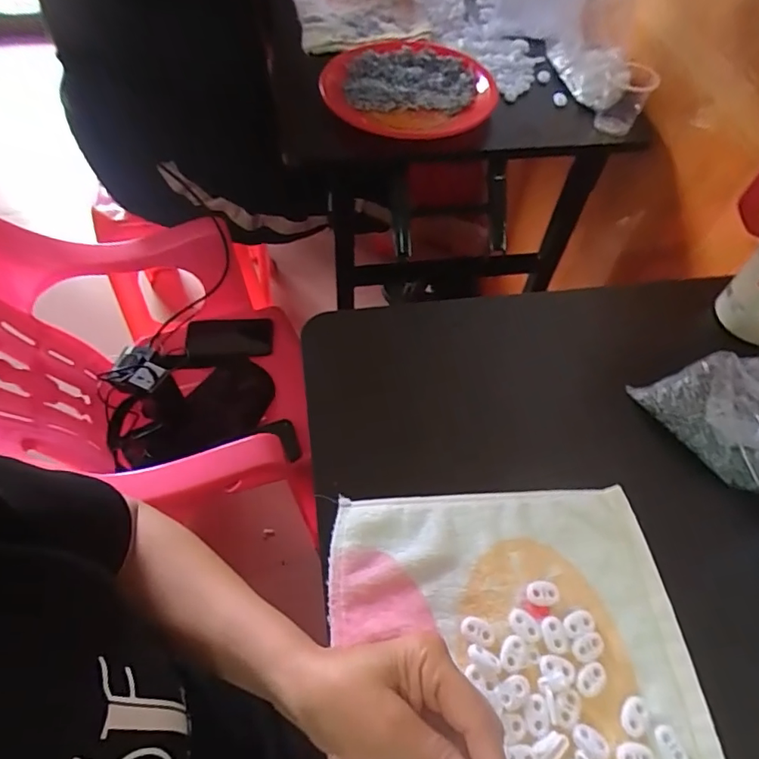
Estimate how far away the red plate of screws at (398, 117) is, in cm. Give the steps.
Edges: (318, 87), (497, 88)
Actual size ≈ 24.5 cm
Apparent size = √((497 − 318)² + (88 − 87)²) = 179 px
Focal length ≈ 510 px
Distance from the camera = focal length × actual size / apparent size = 510 × 24.5 / 179 = 69.8 cm
